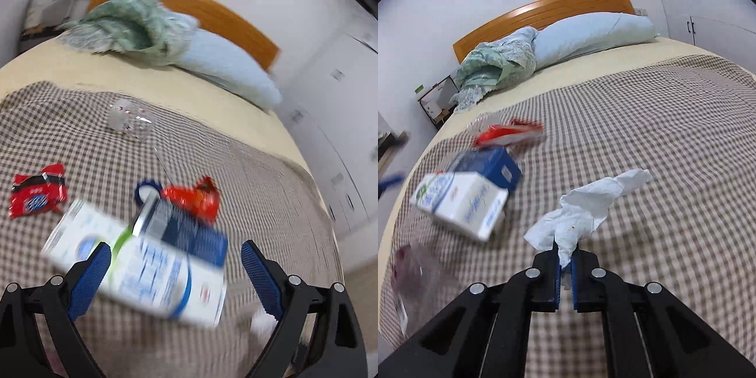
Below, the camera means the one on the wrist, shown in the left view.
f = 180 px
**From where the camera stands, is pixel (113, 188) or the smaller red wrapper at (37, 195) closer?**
Pretty sure it's the smaller red wrapper at (37, 195).

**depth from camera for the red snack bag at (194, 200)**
About 23.9 cm from the camera.

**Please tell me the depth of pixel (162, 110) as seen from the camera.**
45.9 cm, roughly.

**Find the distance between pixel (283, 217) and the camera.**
It's about 50.1 cm away.

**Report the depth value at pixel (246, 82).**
Its depth is about 90.2 cm.

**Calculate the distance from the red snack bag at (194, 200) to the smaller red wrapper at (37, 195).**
My estimate is 21.4 cm.

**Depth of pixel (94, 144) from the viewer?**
Maybe 28.3 cm.

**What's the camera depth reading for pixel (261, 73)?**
Estimated at 94.5 cm.

